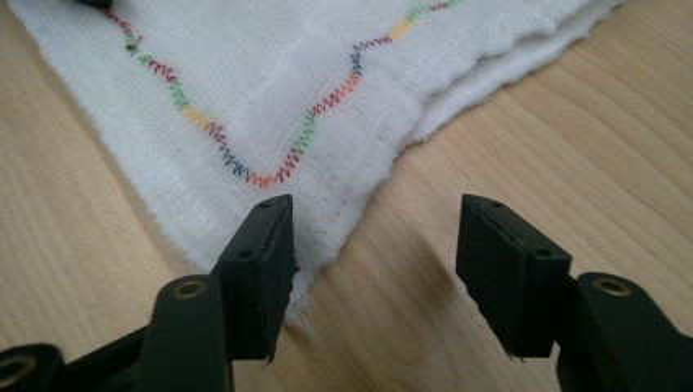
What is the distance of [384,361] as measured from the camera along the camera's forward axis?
0.101 m

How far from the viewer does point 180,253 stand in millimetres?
104

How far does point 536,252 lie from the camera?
0.216ft

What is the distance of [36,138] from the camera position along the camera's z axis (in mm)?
117

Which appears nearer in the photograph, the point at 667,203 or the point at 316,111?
the point at 316,111

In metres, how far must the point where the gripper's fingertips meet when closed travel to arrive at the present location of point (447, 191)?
0.029

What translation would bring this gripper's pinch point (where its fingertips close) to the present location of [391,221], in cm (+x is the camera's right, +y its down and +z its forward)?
(0.6, 0.2, 0.5)

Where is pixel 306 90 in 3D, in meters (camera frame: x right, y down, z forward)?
(-0.012, -0.033, 0.113)

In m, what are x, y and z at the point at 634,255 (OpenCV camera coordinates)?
(0.099, 0.021, 0.121)

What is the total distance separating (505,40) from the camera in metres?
0.145

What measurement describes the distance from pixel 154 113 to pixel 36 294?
0.061m

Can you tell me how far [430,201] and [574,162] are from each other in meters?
0.060

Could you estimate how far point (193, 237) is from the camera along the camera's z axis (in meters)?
0.098

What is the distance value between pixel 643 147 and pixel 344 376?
14.2 centimetres

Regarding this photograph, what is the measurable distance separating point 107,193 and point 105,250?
0.019m

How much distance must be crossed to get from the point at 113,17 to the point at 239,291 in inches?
5.12

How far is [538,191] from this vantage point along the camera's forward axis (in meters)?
0.127

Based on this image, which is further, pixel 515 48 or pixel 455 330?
pixel 515 48

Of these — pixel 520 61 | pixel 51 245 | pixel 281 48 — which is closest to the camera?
pixel 51 245

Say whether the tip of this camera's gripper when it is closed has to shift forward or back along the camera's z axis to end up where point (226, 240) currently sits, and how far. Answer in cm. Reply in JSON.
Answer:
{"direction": "back", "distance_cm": 2.0}

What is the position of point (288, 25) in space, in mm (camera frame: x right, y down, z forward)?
(-22, -66, 138)

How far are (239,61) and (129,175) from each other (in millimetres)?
52

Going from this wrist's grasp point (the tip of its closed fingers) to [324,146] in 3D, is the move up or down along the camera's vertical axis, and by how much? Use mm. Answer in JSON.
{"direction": "up", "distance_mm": 21}

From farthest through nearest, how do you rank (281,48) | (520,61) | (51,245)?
(520,61) → (281,48) → (51,245)

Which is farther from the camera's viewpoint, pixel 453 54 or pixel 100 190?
pixel 453 54

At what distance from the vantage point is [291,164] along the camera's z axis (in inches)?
3.95

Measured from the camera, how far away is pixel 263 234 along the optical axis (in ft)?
0.236
